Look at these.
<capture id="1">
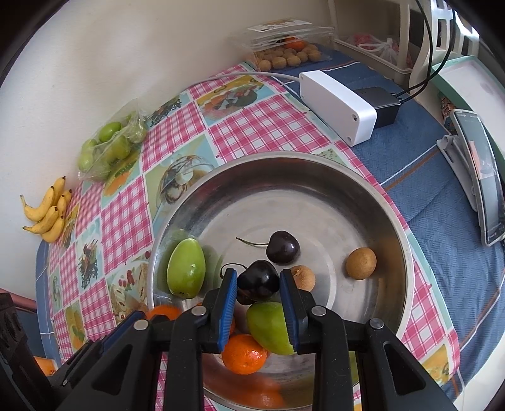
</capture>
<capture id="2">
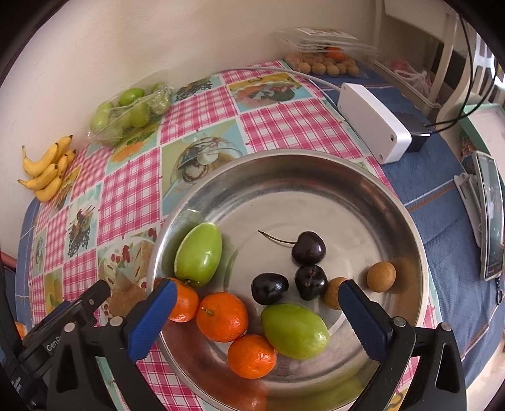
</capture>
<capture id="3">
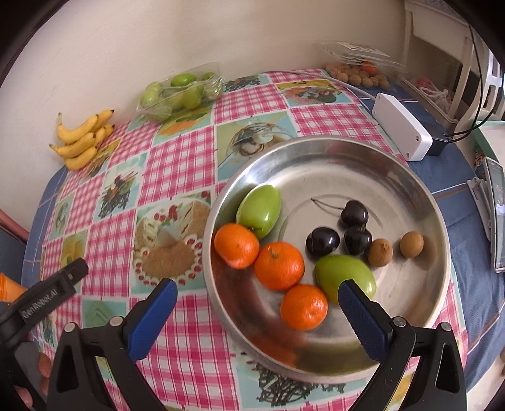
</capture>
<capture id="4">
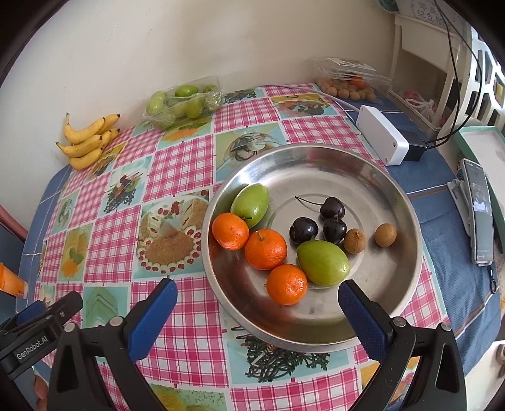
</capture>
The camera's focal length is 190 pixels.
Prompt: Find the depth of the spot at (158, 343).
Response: 16.7 cm

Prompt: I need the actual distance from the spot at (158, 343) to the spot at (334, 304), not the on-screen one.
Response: 19.7 cm

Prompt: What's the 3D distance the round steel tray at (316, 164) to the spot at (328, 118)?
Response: 15.2 cm

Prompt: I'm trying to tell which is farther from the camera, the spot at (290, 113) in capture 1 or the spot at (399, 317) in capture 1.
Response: The spot at (290, 113) in capture 1

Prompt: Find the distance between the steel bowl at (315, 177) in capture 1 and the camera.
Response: 17.0 cm

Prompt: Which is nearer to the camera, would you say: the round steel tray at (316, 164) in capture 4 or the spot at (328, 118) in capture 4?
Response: The round steel tray at (316, 164) in capture 4

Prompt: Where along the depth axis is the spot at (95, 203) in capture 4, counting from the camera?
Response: 30.0 cm

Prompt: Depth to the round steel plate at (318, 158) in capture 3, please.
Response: 20.5 cm

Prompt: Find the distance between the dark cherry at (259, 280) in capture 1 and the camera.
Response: 11.7 cm

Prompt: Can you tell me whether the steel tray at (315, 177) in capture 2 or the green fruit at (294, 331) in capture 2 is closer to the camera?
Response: The green fruit

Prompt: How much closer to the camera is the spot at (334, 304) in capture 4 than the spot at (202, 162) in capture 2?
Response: 5.4 cm

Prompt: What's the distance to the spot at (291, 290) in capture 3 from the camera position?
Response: 14.2 cm

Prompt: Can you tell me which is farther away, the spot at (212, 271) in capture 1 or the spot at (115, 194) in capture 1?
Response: The spot at (115, 194) in capture 1

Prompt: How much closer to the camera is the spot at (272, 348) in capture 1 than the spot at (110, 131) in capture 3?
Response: 26.2 cm

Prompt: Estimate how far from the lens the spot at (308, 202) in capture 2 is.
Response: 18.1 cm

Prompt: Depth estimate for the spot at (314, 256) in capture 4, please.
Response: 16.7 cm

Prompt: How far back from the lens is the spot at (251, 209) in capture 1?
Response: 19.6 cm

